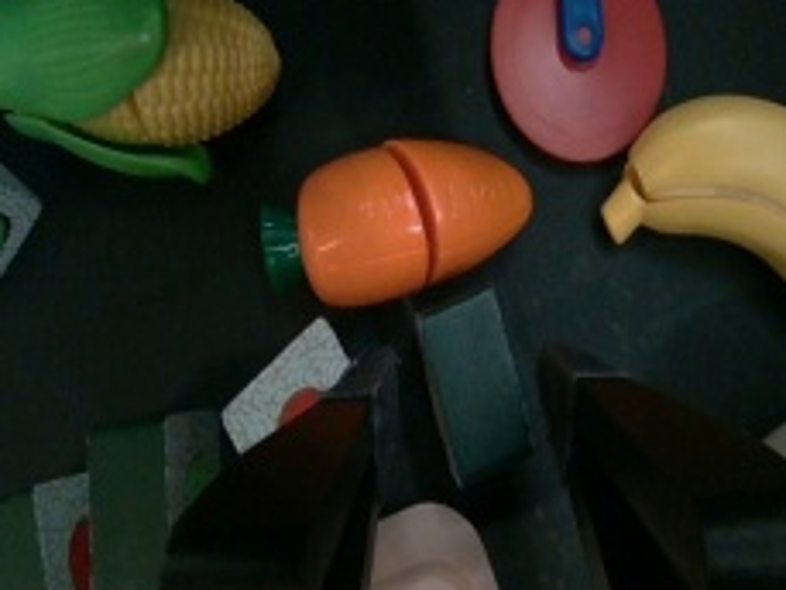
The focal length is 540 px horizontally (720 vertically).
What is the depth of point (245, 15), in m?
0.170
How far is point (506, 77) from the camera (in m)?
0.183
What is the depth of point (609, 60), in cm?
18.2
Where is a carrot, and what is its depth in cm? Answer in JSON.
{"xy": [406, 217], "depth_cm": 15.3}
